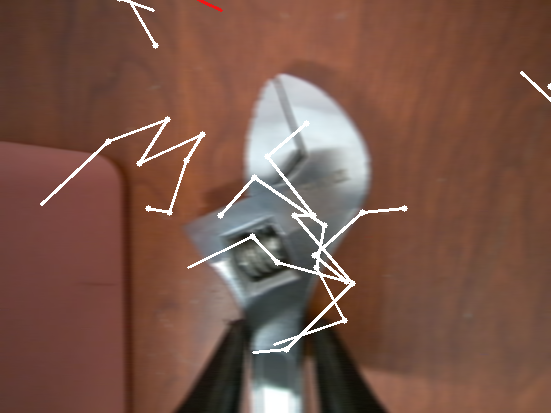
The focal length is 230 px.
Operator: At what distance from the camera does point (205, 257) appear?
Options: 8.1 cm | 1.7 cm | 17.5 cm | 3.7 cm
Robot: 8.1 cm
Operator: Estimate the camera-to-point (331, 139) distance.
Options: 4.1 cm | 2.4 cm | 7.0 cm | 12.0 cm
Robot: 7.0 cm
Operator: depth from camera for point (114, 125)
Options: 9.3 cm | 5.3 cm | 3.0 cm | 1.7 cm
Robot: 9.3 cm
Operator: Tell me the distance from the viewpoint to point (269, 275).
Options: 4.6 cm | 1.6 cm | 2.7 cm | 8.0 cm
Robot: 8.0 cm
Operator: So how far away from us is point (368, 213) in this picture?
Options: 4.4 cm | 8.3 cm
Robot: 8.3 cm
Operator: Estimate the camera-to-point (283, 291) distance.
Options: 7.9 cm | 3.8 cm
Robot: 7.9 cm
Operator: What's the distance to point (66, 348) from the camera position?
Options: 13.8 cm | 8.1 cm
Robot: 8.1 cm
